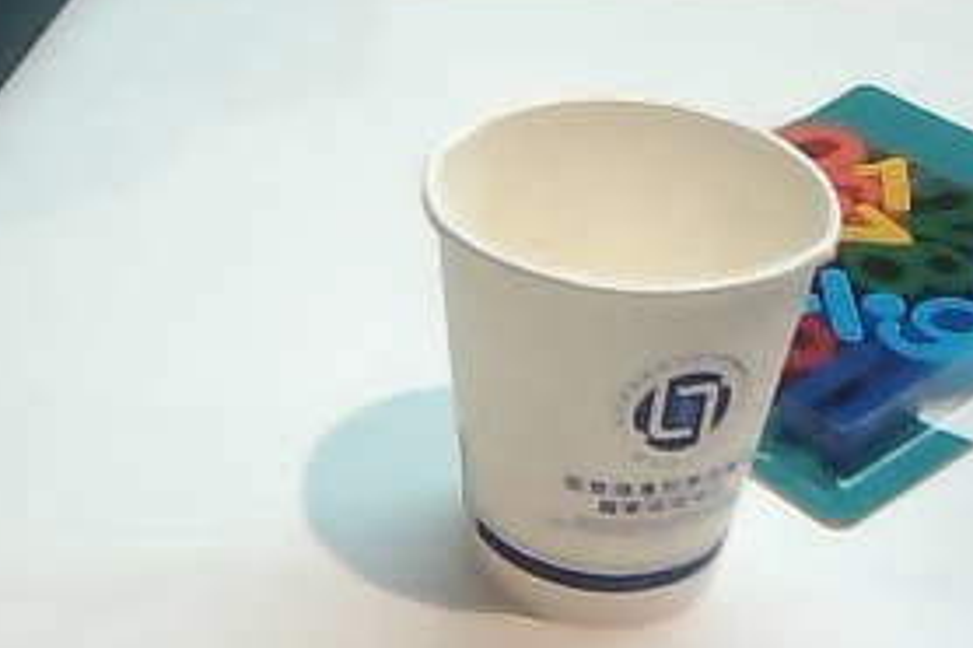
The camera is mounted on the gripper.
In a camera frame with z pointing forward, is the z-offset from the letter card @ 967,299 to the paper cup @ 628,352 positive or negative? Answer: Negative
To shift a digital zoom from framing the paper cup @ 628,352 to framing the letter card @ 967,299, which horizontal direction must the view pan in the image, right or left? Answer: Right
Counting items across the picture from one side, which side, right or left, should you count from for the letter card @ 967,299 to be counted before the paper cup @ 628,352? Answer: Right
